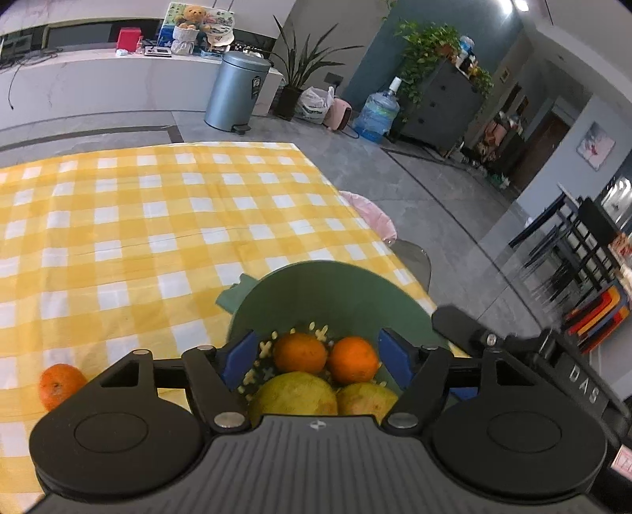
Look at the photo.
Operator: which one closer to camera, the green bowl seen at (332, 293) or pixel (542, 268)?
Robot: the green bowl seen at (332, 293)
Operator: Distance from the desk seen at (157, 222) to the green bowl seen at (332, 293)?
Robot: approximately 20.6 cm
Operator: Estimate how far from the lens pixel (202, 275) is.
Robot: approximately 27.4 cm
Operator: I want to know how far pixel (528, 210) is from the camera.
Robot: approximately 341.3 cm
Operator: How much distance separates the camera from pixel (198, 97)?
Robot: approximately 129.2 cm
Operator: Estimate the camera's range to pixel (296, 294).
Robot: approximately 23.9 cm
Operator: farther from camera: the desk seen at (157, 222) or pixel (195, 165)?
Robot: pixel (195, 165)
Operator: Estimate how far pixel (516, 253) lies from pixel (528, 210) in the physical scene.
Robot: approximately 188.7 cm
